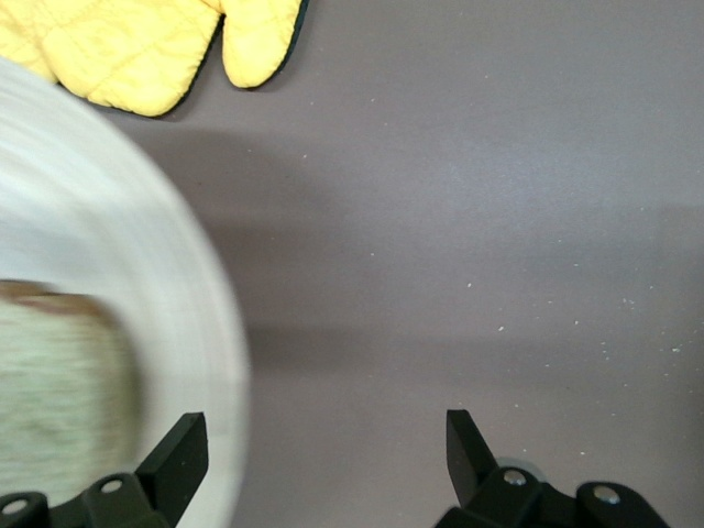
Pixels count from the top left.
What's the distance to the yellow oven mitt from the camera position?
0.268 metres
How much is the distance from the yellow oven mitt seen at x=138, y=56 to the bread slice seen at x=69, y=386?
0.201 metres
